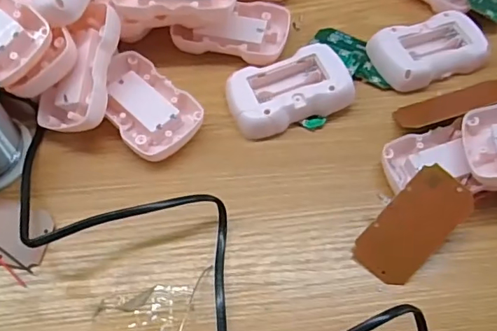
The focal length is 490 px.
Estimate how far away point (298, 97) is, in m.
0.338
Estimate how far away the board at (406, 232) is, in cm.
29.9
